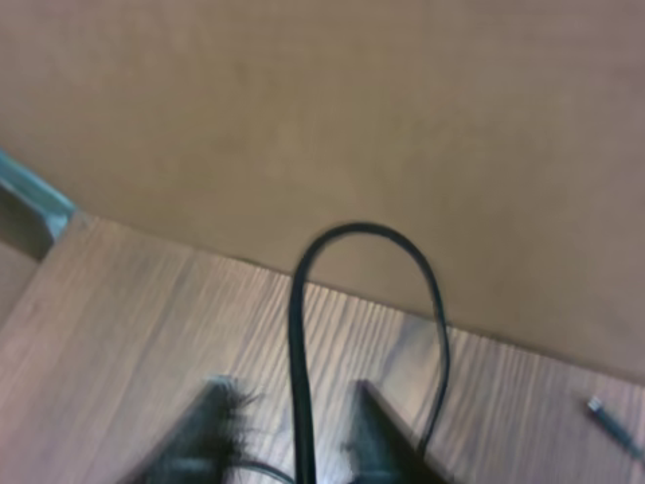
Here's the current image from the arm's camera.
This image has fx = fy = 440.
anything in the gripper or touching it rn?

Black cable between the fingers, grip unclear

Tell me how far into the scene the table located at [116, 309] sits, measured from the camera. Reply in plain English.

40.8 cm.

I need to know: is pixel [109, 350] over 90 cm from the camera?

No

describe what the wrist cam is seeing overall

A black cable arches up in a loop over a brown wood-grain surface, with blurry dark gripper fingers at the bottom of the frame. A plain tan-brown panel fills the upper part. There's a teal edge at the far left and a thin dark item with a shiny tip at the right.

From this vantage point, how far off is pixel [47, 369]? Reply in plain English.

About 39.3 cm.

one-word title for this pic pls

Cable

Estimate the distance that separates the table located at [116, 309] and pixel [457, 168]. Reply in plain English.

About 36.0 cm apart.

